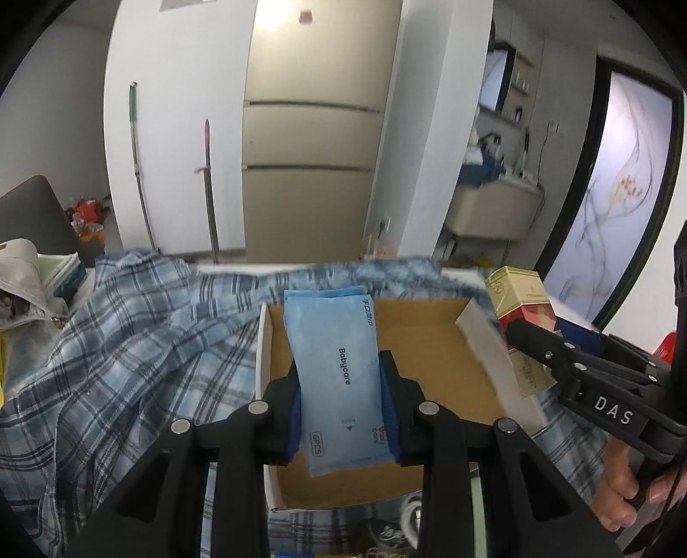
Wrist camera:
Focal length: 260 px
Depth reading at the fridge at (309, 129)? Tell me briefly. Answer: 0.812 m, roughly.
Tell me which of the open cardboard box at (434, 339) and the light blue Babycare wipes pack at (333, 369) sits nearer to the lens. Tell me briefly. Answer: Looks like the light blue Babycare wipes pack.
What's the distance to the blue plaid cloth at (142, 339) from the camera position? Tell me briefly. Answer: 0.204 m, roughly.
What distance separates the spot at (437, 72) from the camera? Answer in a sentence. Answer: I'd say 0.820 m.
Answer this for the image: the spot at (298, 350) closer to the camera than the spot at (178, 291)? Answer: yes
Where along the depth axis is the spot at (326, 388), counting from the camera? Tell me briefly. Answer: Maybe 0.099 m.
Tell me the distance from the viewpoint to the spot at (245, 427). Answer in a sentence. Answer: It's roughly 0.066 m from the lens.
